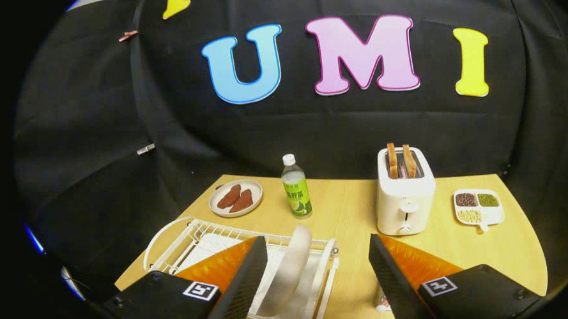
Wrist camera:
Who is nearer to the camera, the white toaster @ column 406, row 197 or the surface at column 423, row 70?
The white toaster @ column 406, row 197 is closer to the camera.
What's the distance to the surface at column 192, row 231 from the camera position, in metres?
The camera is 0.550 m from the surface at column 192, row 231.
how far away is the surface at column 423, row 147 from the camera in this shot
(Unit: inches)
Somewhere near 24.1 in.
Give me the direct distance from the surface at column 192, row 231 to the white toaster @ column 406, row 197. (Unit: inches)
About 22.6 in apart.
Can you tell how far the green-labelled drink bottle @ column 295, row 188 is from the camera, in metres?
The green-labelled drink bottle @ column 295, row 188 sits about 0.504 m away.
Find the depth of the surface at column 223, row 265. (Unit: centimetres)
Maybe 10.6 cm.
